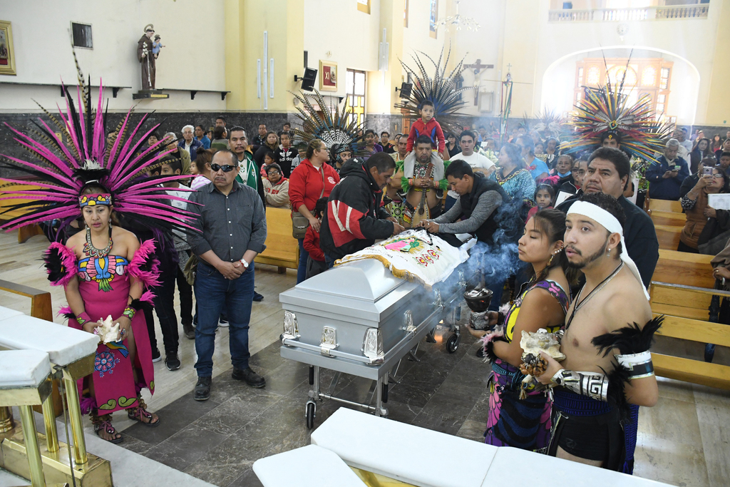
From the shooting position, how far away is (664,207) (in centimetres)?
748

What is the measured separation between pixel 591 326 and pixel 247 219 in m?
2.75

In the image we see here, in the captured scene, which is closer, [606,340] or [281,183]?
[606,340]

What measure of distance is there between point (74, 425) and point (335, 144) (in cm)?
394

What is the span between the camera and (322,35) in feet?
50.0

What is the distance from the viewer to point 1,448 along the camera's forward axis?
244 cm

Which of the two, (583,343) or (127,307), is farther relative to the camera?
(127,307)

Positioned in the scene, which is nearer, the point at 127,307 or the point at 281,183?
the point at 127,307

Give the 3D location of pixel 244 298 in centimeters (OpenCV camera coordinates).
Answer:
(-95, 43, 412)

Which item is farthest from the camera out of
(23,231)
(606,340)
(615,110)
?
(23,231)

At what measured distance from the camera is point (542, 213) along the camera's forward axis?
2428mm

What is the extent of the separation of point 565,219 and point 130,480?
265 centimetres

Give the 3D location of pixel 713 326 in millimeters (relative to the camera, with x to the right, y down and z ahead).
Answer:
(2693, 639, 4039)

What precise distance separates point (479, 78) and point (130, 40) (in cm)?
1545

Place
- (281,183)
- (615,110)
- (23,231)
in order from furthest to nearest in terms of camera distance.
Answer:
(23,231) → (281,183) → (615,110)

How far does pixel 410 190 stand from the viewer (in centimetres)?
551

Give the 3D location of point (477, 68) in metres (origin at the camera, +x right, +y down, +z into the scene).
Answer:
(4.87, -7.53, 22.53)

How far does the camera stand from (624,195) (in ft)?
13.8

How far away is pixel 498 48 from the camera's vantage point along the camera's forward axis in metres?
22.2

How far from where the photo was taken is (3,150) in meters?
9.45

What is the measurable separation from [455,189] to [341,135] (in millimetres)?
1556

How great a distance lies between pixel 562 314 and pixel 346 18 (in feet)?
51.9

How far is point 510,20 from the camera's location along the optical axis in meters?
21.5
